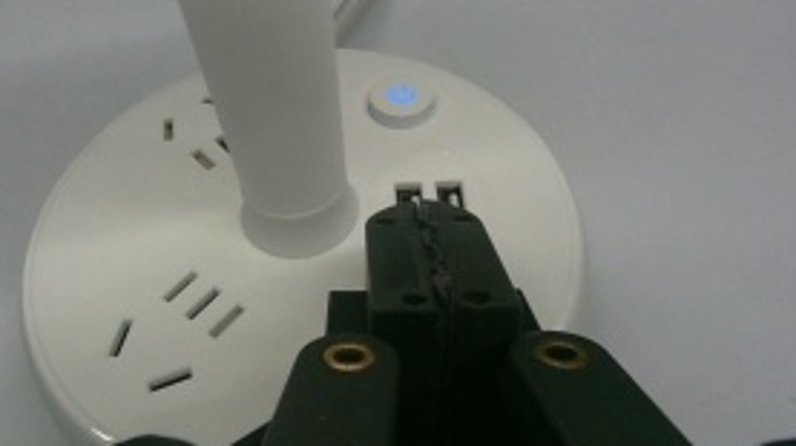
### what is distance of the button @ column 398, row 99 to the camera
Roughly 5.8 in.

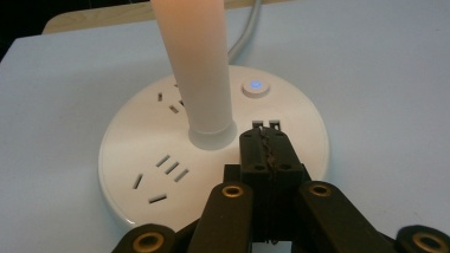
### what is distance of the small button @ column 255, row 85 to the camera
Roughly 5.8 in.

